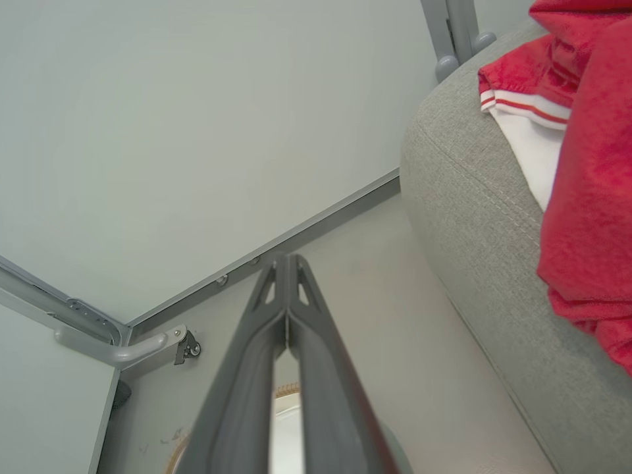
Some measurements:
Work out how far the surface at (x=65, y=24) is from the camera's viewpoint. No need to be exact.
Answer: 41 centimeters
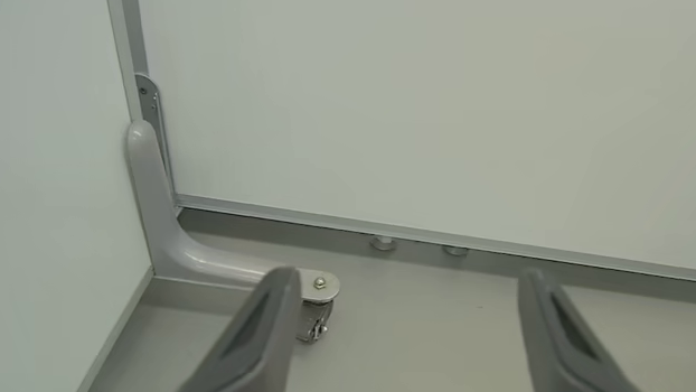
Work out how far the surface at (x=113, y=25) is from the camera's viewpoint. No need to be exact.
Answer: 48 centimeters
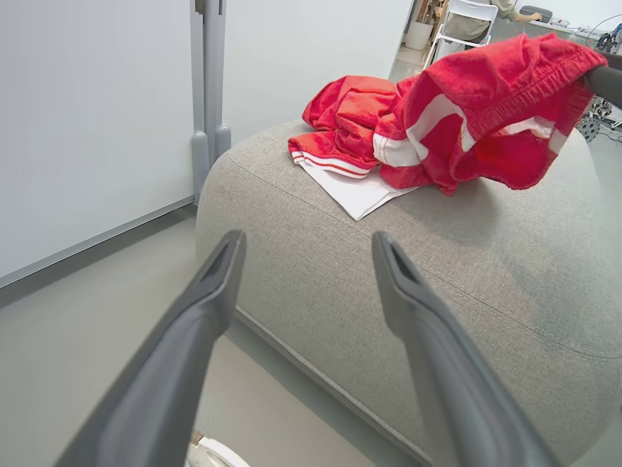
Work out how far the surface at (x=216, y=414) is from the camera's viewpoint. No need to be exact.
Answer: 47 centimeters
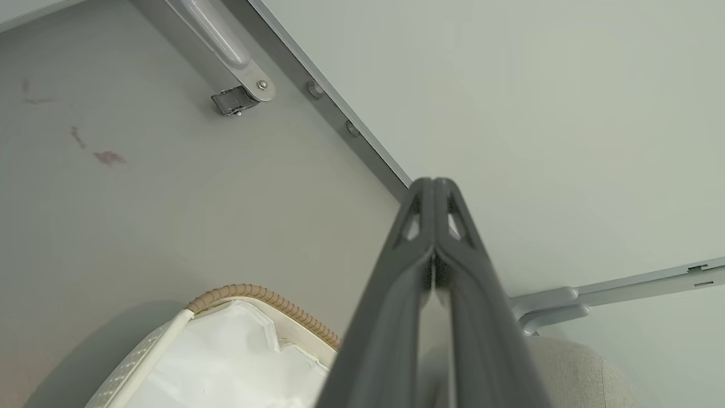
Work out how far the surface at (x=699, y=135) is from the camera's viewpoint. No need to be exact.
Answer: 50 centimeters
